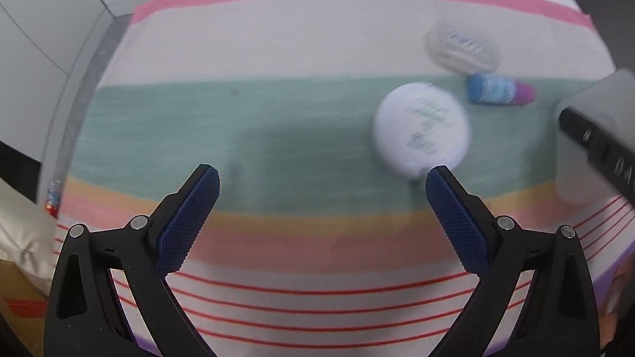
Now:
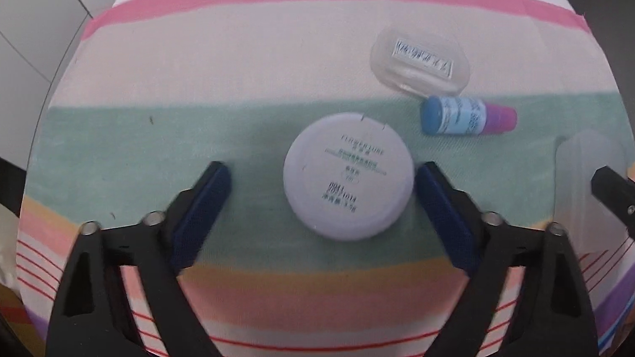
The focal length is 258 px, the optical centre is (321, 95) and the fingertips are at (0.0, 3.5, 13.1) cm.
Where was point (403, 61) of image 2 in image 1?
[453, 46]
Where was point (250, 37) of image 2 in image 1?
[325, 24]
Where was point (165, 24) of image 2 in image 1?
[235, 9]
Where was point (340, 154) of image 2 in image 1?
[416, 113]
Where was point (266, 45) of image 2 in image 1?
[340, 31]
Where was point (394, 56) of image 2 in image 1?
[446, 42]
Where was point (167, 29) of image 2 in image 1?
[239, 14]
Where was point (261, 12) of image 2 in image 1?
[331, 4]
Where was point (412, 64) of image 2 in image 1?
[459, 49]
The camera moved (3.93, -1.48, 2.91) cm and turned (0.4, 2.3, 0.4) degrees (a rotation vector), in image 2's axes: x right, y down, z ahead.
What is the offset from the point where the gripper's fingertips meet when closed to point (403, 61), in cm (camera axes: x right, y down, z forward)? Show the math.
In image 1: (453, 46)
Lens distortion: too large to triangulate
Depth by eye: about 13.8 cm
Right of the camera: about 4.6 cm
Down from the camera: about -1.9 cm
From the fingertips = (right, down, depth) - fingertips = (4.6, -1.9, 13.8) - (0.0, 3.5, 13.1) = (4.6, -5.4, 0.7) cm
Is that point where the fingertips would close? no
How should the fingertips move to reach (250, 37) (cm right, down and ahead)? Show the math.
In image 1: (325, 24)
Lens distortion: small
With the camera's turn undone = (325, 24) rotated by (-0.4, -2.3, -0.4) degrees = (314, 26)
Disparity in x = 314 - 250 = 64 px
Pixels from centre = 314 - 321 = -7 px
Depth = (focal length * move right - pixels from centre * move ahead) / disparity = (258 * 3.93 - (-7) * 2.91) / 64 = (1013.94 - (-20.37)) / 64 = 1034.31 / 64 = 16.2 cm
Right of the camera: about -4.6 cm
Down from the camera: about -3.8 cm
From the fingertips = (right, down, depth) - fingertips = (-4.6, -3.8, 16.2) - (0.0, 3.5, 13.1) = (-4.6, -7.3, 3.1) cm
Is that point where the fingertips would close? no
